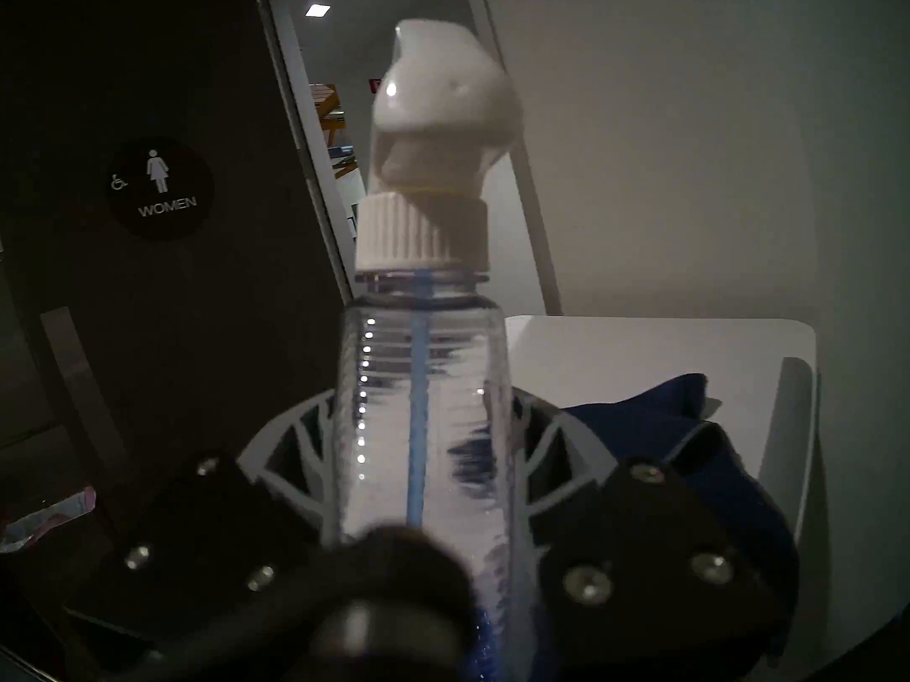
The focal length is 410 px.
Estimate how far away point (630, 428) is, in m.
0.287
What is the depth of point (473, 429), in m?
0.090
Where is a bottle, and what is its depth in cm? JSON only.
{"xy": [424, 437], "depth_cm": 8.8}
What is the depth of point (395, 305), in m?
0.095
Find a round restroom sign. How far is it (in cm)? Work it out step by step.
Pixel: (158, 188)
Opposite edges: (105, 189), (213, 189)
Apparent span = 213 − 105 = 108 px
Actual span ≈ 29.4 cm
Distance = focal length × actual span / apparent span = 410 × 29.4 / 108 = 111.6 cm
